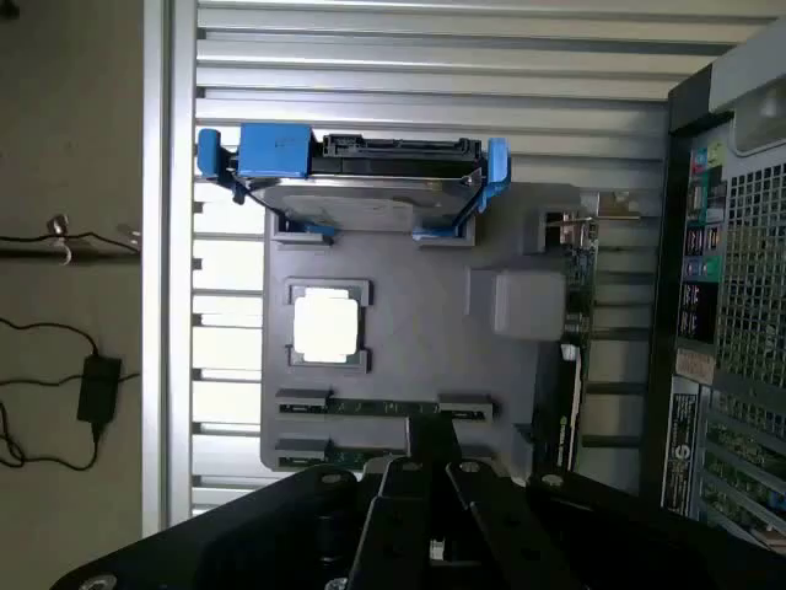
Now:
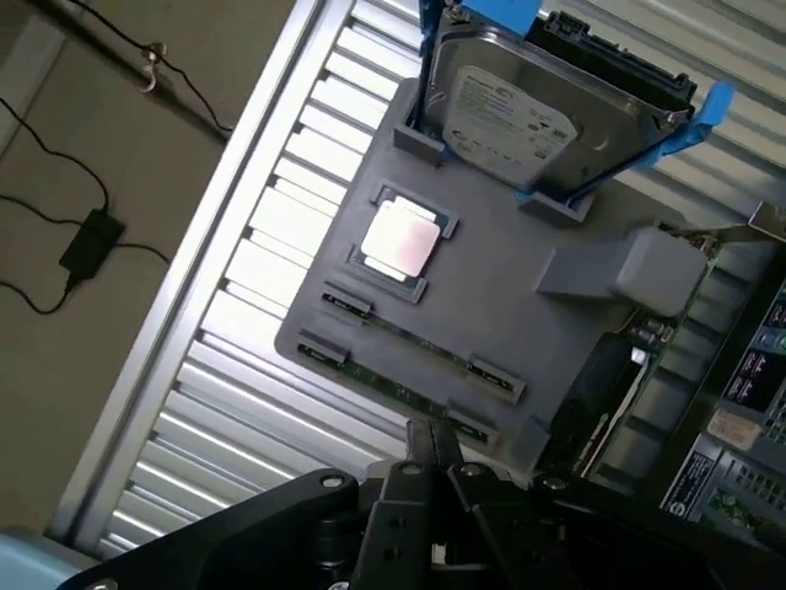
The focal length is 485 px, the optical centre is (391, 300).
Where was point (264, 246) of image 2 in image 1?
[215, 378]
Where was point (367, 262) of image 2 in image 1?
[307, 358]
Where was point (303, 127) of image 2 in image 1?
[201, 260]
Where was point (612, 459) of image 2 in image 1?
[605, 428]
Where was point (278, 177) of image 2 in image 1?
[199, 314]
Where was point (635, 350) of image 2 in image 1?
[565, 348]
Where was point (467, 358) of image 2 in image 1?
[434, 399]
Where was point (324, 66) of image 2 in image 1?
[194, 200]
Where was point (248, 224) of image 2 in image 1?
[192, 366]
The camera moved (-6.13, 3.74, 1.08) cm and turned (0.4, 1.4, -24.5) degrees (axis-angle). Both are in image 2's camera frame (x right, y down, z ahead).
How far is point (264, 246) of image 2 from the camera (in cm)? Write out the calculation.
Same point in image 1: (215, 378)
Lens distortion: small
Corrected for the turn = (215, 378) rotated by (-0.4, -1.4, 24.5) degrees = (184, 299)
Disparity in x = 184 − 264 = -80 px
Pixels from centre = 184 − 391 = -207 px
Depth = (focal length × move right − pixels from centre × move ahead) / disparity = (485 × (-6.13) − (-207) × 1.08) / (-80) = (-2973.05 − (-223.56)) / (-80) = -2749.49 / (-80) = 34.4 cm
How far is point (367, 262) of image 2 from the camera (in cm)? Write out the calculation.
Same point in image 1: (307, 358)
Lens distortion: small
Corrected for the turn = (307, 358) rotated by (-0.4, -1.4, 24.5) degrees = (278, 319)
Disparity in x = 278 − 367 = -89 px
Pixels from centre = 278 − 391 = -113 px
Depth = (focal length × move right − pixels from centre × move ahead) / disparity = (485 × (-6.13) − (-113) × 1.08) / (-89) = (-2973.05 − (-122.04)) / (-89) = -2851.01 / (-89) = 32.0 cm
